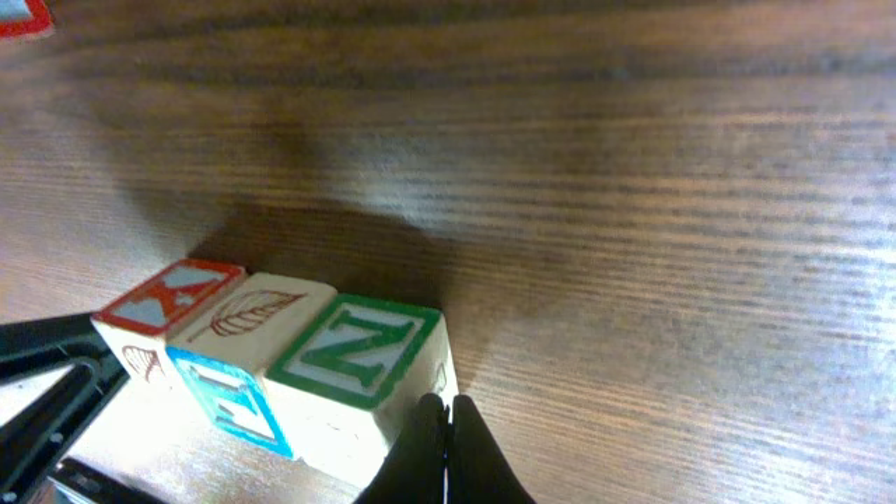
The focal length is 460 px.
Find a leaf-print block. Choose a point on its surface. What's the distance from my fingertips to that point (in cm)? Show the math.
Where the fingertips would meet: at (443, 417), depth ≈ 9.5 cm
Leaf-print block: at (226, 349), depth ≈ 10.0 cm
Ahead = object depth - fingertip depth = 10.0 - 9.5 = 0.5 cm
Right of the fingertips ≈ -4.8 cm
Down from the fingertips ≈ -1.3 cm
Straight-line distance = sqrt(ahead^2 + right^2 + down^2) = sqrt(0.5^2 + (-4.8)^2 + (-1.3)^2) = 5.0 cm
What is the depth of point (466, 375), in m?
0.11
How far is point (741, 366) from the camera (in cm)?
7.9
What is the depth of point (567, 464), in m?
0.11
